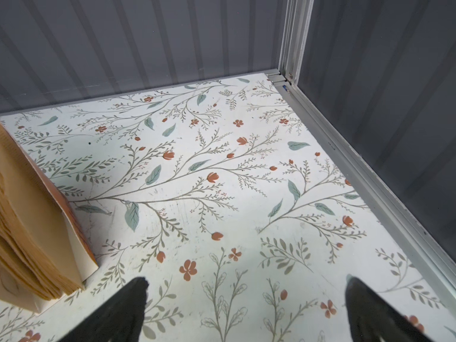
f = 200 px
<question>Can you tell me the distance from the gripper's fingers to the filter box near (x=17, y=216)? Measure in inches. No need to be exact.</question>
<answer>roughly 7in</answer>
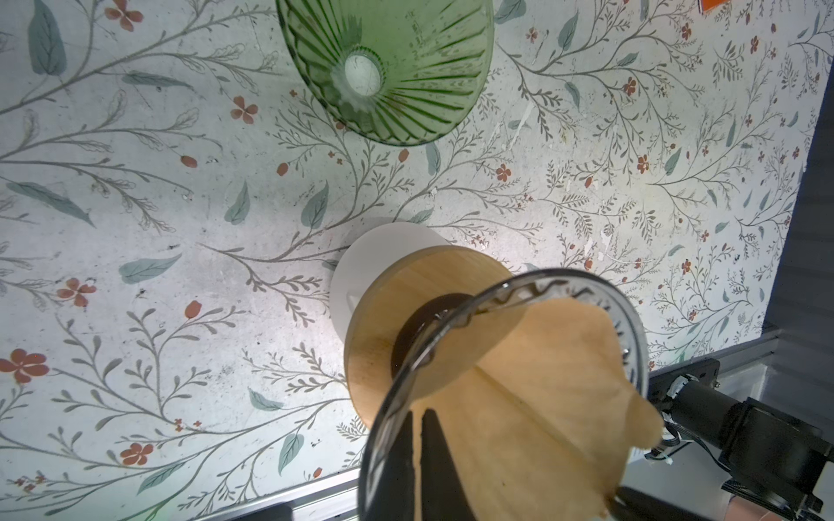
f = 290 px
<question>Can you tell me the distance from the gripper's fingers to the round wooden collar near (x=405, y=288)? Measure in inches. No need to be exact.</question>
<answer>roughly 2in</answer>
